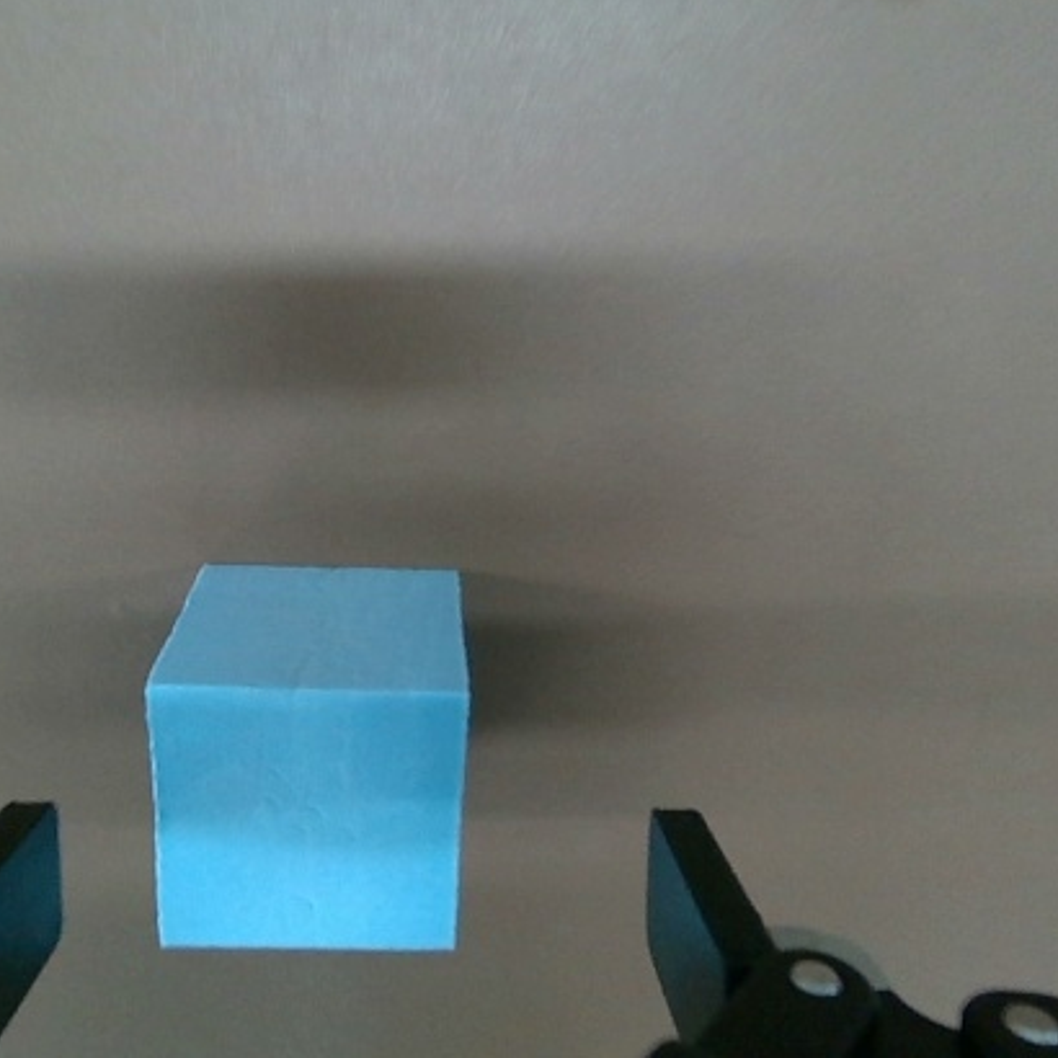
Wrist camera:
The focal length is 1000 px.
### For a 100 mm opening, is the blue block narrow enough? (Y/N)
Y

